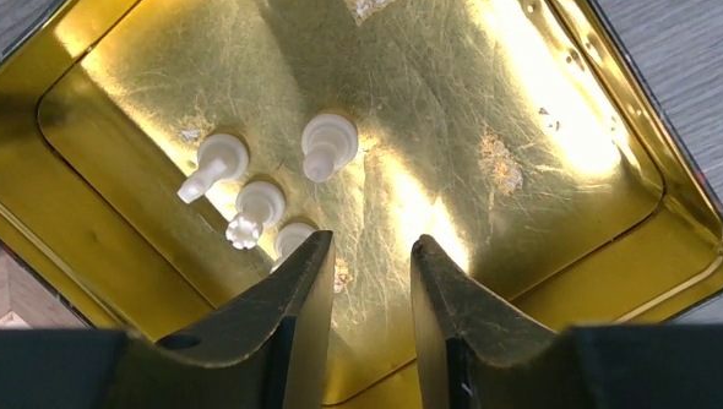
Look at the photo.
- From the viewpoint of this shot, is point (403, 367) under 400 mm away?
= yes
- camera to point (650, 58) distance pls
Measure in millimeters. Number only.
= 172
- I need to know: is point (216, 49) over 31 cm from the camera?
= no
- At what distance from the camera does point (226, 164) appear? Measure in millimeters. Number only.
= 182
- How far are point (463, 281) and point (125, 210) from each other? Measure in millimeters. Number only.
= 151
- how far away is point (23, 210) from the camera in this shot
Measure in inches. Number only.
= 6.6
